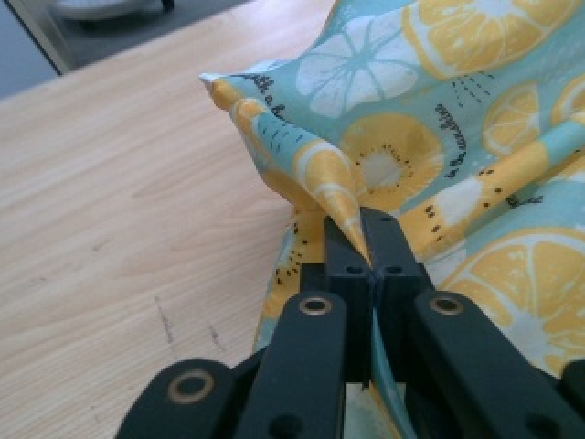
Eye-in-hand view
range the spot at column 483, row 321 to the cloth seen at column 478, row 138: 117 mm
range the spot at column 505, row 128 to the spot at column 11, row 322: 270 mm
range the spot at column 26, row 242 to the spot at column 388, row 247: 255 mm
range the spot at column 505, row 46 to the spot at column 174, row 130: 229 mm
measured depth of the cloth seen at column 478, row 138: 160 mm
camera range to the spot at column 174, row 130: 304 mm
